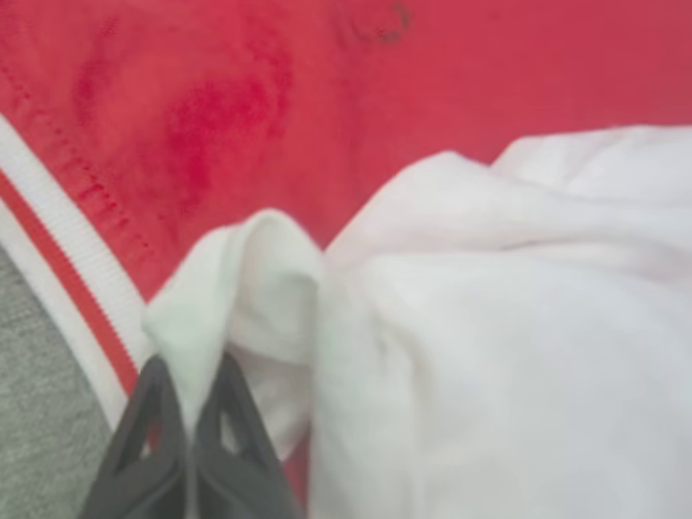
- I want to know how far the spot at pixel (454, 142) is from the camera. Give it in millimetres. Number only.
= 141
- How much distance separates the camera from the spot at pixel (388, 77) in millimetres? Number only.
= 147
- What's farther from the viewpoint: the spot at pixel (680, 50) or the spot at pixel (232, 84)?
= spot at pixel (680, 50)
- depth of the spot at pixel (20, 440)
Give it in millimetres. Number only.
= 92
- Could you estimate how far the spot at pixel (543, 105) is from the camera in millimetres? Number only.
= 151
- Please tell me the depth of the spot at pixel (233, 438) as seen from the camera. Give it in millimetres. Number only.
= 85
